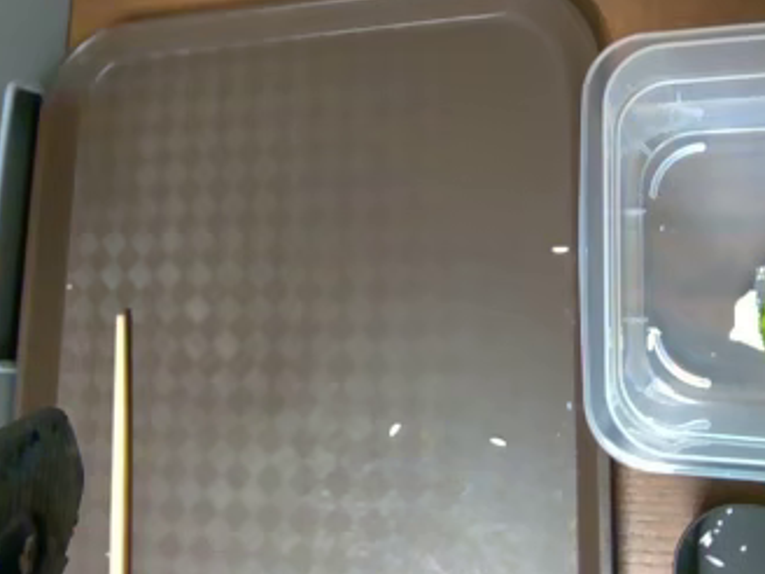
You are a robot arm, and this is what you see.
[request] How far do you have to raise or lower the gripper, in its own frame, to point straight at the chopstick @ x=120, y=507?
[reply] Down 0.226 m.
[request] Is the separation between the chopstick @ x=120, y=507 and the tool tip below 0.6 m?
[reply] Yes.
